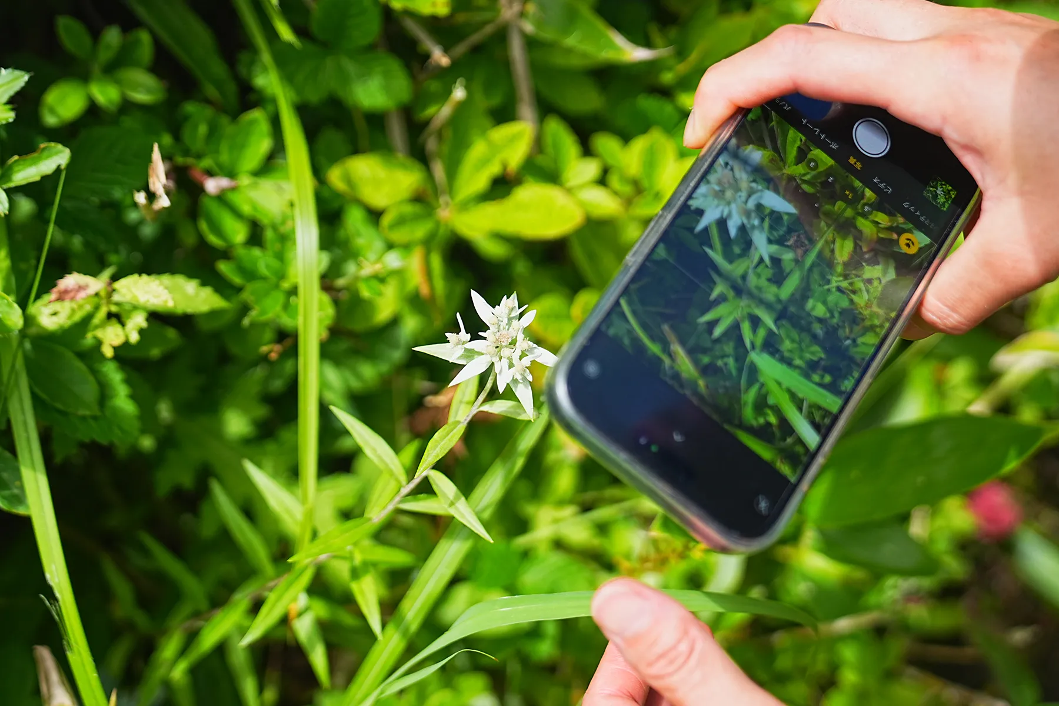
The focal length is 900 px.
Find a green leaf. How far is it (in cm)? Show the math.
Pixel: (915, 466)
Opposite edges: (807, 500), (1042, 428)
Size in the image = √((1042 - 807)² + (500 - 428)²) = 246 px
Real size ≈ 10.9 cm
Distance from the camera = focal length · real size / size in the image = 900 · 10.9 / 246 = 39.9 cm
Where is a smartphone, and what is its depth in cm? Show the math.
Pixel: (761, 311)
Opposite edges: (636, 486), (894, 117)
Size in the image = √((894 - 636)² + (486 - 117)²) = 450 px
Real size ≈ 14.5 cm
Distance from the camera = focal length · real size / size in the image = 900 · 14.5 / 450 = 29.0 cm
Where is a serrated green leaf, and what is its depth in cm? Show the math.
Pixel: (378, 179)
Opposite edges: (326, 177), (426, 180)
Size in the image = √((426 - 326)² + (180 - 177)²) = 100 px
Real size ≈ 4.0 cm
Distance from the camera = focal length · real size / size in the image = 900 · 4.0 / 100 = 36.0 cm
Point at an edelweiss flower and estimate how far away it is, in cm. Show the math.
Pixel: (496, 348)
Opposite edges: (446, 333), (550, 366)
Size in the image = √((550 - 446)² + (366 - 333)²) = 109 px
Real size ≈ 3.3 cm
Distance from the camera = focal length · real size / size in the image = 900 · 3.3 / 109 = 27.2 cm
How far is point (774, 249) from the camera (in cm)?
29.6
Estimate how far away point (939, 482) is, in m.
0.396
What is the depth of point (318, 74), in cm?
35.5
